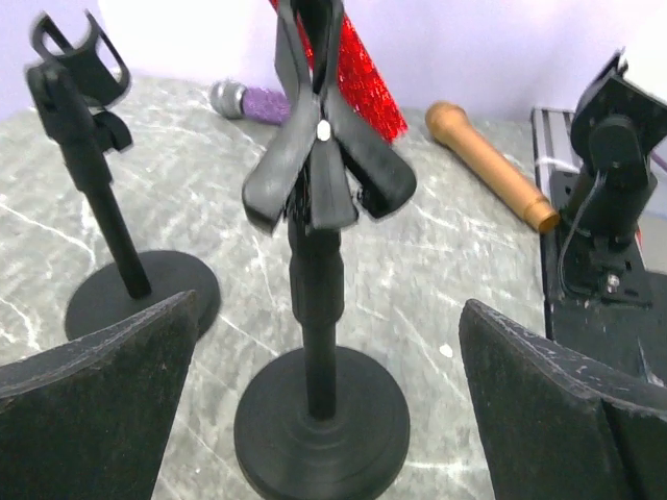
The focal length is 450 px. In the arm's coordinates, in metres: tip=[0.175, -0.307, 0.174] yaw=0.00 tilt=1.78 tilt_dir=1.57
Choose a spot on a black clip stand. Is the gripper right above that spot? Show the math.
Black clip stand: pixel (72, 83)
Where the gripper would land: (327, 305)
Offset right in the image ~ -0.147 m
Offset up in the image ~ 0.144 m
Image right, in the arm's axes = (cos(yaw), sin(yaw)) = (cos(0.00), sin(0.00)) = (1.000, 0.000)
Image up, in the arm's axes = (-sin(yaw), cos(yaw)) = (0.000, 1.000)
Move = offset right * image right + offset up * image up = -0.147 * (1.000, 0.000) + 0.144 * (0.000, 1.000) = (-0.147, 0.144) m
New position = tip + move = (0.175, -0.307) + (-0.147, 0.144) = (0.028, -0.163) m
Length of the move = sqrt((-0.147)**2 + 0.144**2) = 0.206 m
Lined up (within 0.02 m)? 0.206 >= 0.02, so no
